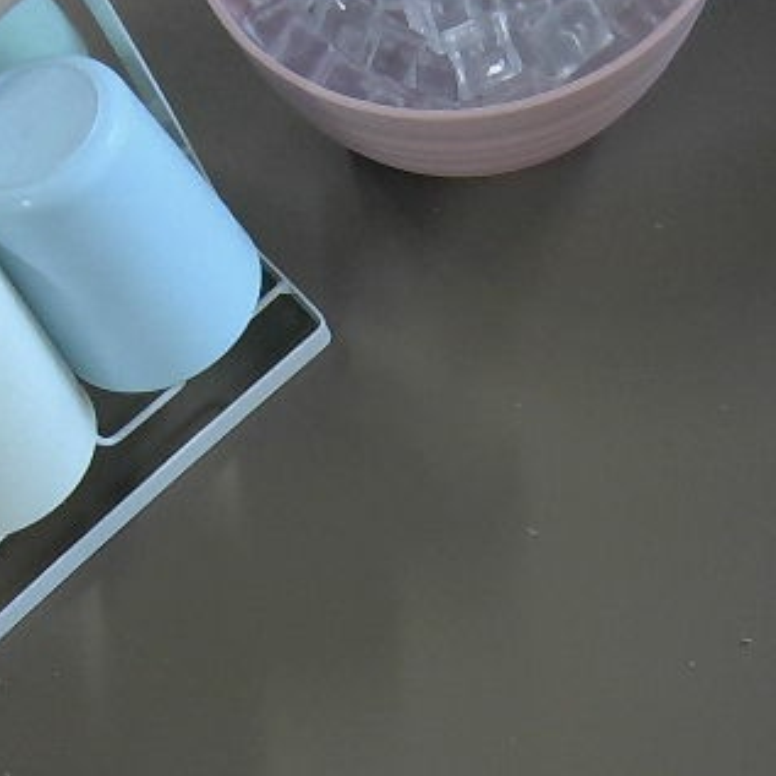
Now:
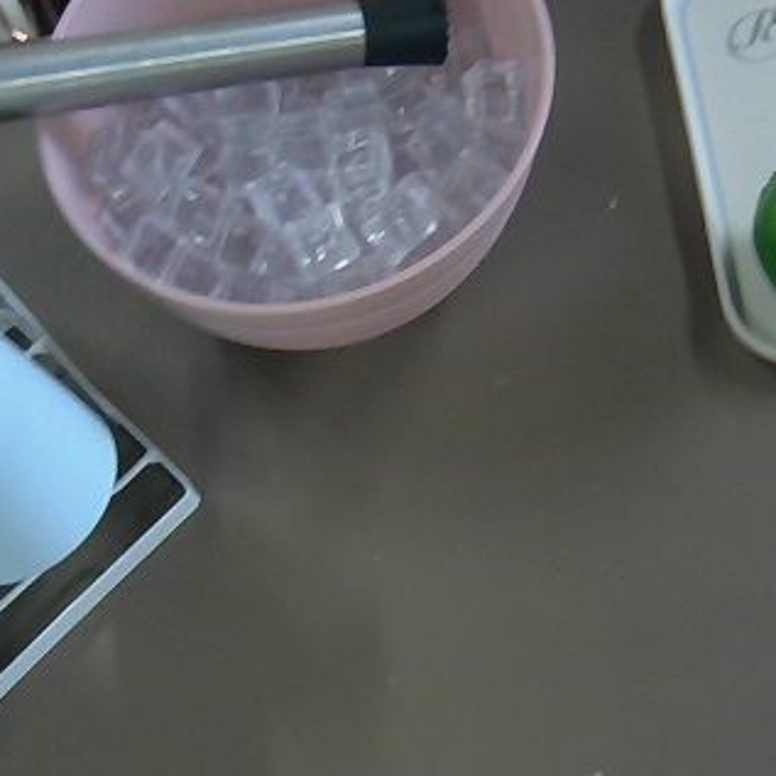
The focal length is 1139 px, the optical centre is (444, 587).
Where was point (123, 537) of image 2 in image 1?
[251, 370]
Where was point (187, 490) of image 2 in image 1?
[319, 325]
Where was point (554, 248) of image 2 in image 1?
[719, 87]
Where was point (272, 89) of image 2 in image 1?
out of view
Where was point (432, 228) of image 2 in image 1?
[609, 39]
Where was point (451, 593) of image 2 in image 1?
[591, 445]
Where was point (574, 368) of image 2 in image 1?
[734, 215]
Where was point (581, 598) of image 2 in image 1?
[730, 457]
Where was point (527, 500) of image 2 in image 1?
[677, 352]
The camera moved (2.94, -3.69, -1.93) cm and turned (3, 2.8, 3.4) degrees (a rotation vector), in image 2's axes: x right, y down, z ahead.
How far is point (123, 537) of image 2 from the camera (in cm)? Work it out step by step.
Match in image 1: (251, 370)
Lens distortion: small
Corrected for the turn = (251, 370) rotated by (-3, -2.8, -3.4) degrees = (184, 443)
Parallax in y = 443 - 537 = -94 px
Pixels from centre = 443 - 587 = -144 px
Depth = (focal length * move down - pixels from centre * move ahead) / parallax = (1139 * (-3.69) - (-144) * (-1.93)) / (-94) = (-4202.91 - 277.92) / (-94) = -4480.83 / (-94) = 47.7 cm
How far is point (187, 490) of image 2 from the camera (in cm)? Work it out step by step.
Match in image 1: (319, 325)
Lens distortion: small
Corrected for the turn = (319, 325) rotated by (-3, -2.8, -3.4) degrees = (250, 395)
Parallax in y = 395 - 490 = -95 px
Pixels from centre = 395 - 587 = -192 px
Depth = (focal length * move down - pixels from centre * move ahead) / parallax = (1139 * (-3.69) - (-192) * (-1.93)) / (-95) = (-4202.91 - 370.56) / (-95) = -4573.47 / (-95) = 48.1 cm
